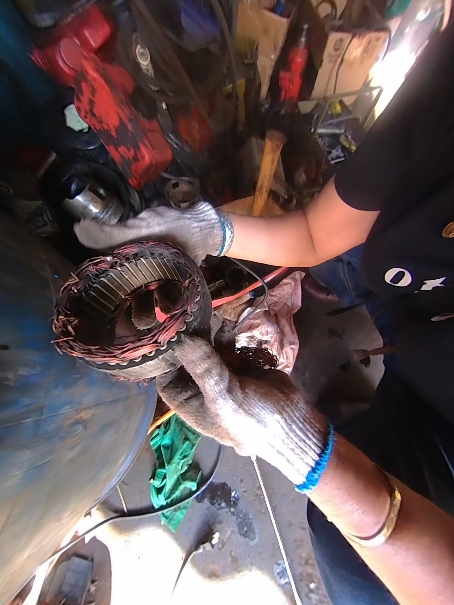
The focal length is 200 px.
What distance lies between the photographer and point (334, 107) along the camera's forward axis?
70.5 cm

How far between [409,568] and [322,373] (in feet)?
1.565

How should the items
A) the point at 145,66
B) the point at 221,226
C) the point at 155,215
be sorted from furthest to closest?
1. the point at 145,66
2. the point at 221,226
3. the point at 155,215

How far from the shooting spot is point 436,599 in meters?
0.118

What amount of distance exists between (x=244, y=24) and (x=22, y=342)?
43.90 inches

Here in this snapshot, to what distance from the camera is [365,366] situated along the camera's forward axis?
557 millimetres

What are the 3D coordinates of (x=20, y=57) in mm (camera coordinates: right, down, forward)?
(-530, -630, 504)

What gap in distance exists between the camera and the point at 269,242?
28.4 cm

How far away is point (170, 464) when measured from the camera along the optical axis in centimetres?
45.9

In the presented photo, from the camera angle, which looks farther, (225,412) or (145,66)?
(145,66)

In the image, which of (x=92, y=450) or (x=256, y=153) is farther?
(x=256, y=153)

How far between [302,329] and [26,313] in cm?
59.1

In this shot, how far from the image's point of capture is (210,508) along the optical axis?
0.470 meters

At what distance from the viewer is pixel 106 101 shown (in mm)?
451

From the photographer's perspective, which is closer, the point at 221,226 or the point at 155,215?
the point at 155,215

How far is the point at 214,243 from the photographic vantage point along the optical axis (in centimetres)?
25.0

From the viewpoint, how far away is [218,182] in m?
0.615

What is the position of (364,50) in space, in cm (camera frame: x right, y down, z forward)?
(47.1, -86.7, 67.3)

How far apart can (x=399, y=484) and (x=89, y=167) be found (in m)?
0.869

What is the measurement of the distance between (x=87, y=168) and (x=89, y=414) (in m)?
0.656

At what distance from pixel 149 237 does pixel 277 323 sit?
1.469 ft

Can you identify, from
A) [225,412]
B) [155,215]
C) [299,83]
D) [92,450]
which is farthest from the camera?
[299,83]

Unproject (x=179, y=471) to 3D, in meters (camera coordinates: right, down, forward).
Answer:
(-0.116, 0.412, 0.478)
